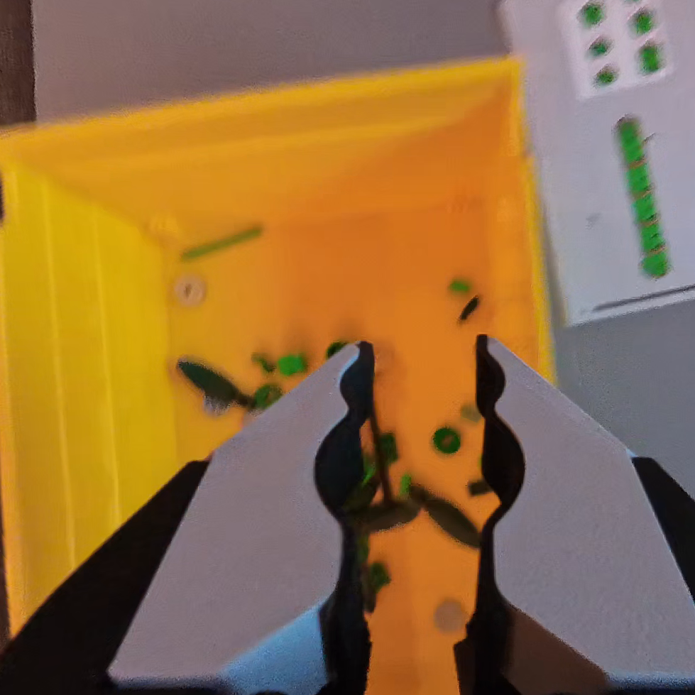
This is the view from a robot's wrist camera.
Which sits further from the lens, the yellow bin near <263, 129> or the spot at pixel <248, 196>? Answer in a sentence.
In terms of distance to the camera, between the spot at pixel <248, 196> and the yellow bin near <263, 129> the larger belongs to the spot at pixel <248, 196>.
Tell me if the spot at pixel <289, 646> is farther away than the spot at pixel <64, 554>.
no
How far are the yellow bin near <263, 129> and the spot at pixel <612, 544> from each other (centimetres)? Answer in a sentence.
Taking depth into account, the yellow bin near <263, 129> and the spot at pixel <612, 544> are 21.3 centimetres apart.
Work out how far the spot at pixel <619, 224> is from the spot at pixel <289, 646>. Use centimetres. Answer in a sentence.
From the spot at pixel <619, 224> to the spot at pixel <289, 646> it is 28.2 centimetres.
What is the Euclidean distance between the spot at pixel <495, 608> and the spot at pixel <64, 554> (centimetres)? Answer in a sentence.
As the crow flies, the spot at pixel <495, 608> to the spot at pixel <64, 554> is 24.4 centimetres.
At what distance from the camera does the spot at pixel <619, 224> appear (centimetres)? Answer in a sentence.
From the lens, the spot at pixel <619, 224> is about 28.5 centimetres away.
Is the spot at pixel <495, 608> set back farther from the camera than the spot at pixel <386, 587>?
no
How far does the spot at pixel <386, 587> sit from the spot at pixel <248, 196> (centimetres)? Answer in a sentence.
A straight line from the spot at pixel <248, 196> to the spot at pixel <386, 587> would be 21.3 centimetres long.
